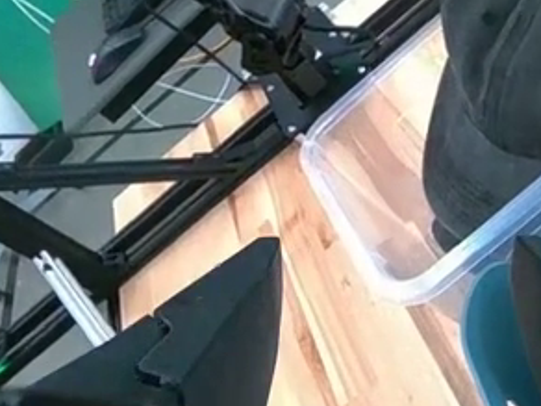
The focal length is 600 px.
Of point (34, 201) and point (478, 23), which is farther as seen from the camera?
point (34, 201)

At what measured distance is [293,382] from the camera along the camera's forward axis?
0.542m

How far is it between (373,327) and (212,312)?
0.457m

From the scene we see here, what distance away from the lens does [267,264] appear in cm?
9.2

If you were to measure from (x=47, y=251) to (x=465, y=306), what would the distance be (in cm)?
57.5

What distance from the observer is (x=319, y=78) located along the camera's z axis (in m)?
0.702

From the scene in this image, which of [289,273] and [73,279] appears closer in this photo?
[289,273]

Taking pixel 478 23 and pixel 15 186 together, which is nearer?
pixel 478 23

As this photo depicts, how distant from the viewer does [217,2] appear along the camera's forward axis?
2.011 ft

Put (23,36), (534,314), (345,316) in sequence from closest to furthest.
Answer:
(534,314) < (345,316) < (23,36)

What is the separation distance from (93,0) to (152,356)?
1522 mm

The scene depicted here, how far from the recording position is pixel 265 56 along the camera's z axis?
65.2cm

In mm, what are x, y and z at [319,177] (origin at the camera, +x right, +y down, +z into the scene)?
(36, -19, 430)

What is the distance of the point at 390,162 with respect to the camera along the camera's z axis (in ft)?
1.982

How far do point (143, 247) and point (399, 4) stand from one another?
0.447 m

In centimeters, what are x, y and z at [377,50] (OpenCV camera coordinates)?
(12.8, -18.2, 70.0)

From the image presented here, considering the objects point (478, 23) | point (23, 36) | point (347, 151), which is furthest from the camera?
point (23, 36)

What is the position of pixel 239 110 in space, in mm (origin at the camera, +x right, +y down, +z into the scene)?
(-40, -131, 855)

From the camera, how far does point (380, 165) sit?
0.611m

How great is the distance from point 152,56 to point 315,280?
0.626 meters

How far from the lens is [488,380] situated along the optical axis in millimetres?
306

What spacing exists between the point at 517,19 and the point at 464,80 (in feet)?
0.185

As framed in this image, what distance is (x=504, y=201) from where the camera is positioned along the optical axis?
38.3 centimetres
